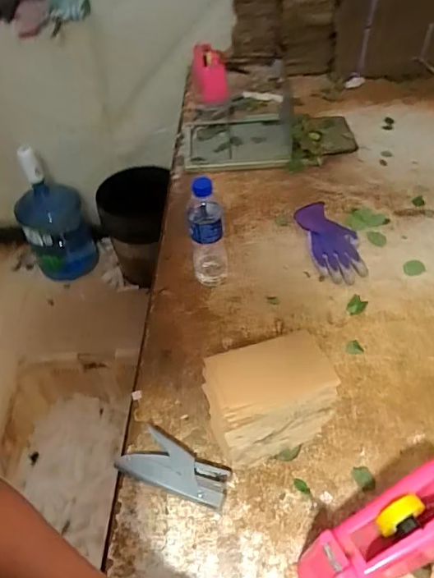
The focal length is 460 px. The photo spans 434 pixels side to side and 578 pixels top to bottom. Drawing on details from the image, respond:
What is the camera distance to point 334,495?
60.1cm

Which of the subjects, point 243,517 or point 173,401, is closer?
point 243,517

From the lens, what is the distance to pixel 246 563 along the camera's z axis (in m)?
0.554

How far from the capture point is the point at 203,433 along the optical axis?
66.6 centimetres

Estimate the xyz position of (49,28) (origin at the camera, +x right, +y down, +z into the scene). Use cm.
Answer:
(-48.2, -75.2, 132.1)

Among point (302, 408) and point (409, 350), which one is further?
point (409, 350)

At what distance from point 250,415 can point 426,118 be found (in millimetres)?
1061

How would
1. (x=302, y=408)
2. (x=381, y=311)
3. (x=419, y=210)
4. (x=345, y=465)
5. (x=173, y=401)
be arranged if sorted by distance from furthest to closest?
(x=419, y=210), (x=381, y=311), (x=173, y=401), (x=345, y=465), (x=302, y=408)

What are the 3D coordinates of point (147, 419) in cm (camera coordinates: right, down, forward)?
(-10.4, 19.6, 68.8)

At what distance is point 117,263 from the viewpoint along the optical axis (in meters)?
1.898

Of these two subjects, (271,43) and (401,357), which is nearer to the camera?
(401,357)

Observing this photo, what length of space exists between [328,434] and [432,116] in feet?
3.272

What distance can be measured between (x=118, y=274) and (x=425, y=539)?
62.69 inches

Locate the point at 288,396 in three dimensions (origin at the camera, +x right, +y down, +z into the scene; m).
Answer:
(0.086, 0.130, 0.552)

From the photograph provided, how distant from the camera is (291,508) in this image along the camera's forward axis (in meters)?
0.591

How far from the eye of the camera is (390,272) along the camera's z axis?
85.4 cm

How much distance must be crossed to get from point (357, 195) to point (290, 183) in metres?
0.154

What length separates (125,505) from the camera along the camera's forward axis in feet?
1.981

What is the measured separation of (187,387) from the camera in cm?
71.1

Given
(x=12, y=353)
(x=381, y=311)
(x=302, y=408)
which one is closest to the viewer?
(x=302, y=408)

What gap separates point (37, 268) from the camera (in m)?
2.024

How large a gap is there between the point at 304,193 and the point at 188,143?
1.080 feet

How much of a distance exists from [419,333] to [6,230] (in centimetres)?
174.4
